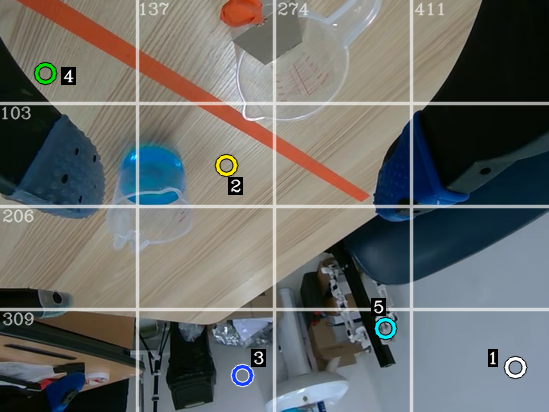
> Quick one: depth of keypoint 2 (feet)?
about 1.5 feet
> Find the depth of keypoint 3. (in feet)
about 7.9 feet
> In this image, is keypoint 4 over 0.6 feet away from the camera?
yep
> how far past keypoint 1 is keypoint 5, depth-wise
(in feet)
about 1.9 feet
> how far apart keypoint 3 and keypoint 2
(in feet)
about 7.7 feet
